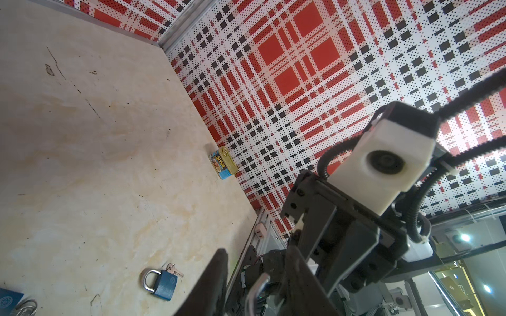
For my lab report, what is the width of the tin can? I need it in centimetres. The estimated width of the tin can is 6.6 centimetres.
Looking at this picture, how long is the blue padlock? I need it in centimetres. The maximum extent of the blue padlock is roughly 6.0 centimetres.
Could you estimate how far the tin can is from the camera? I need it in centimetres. The range from the camera to the tin can is 60.3 centimetres.
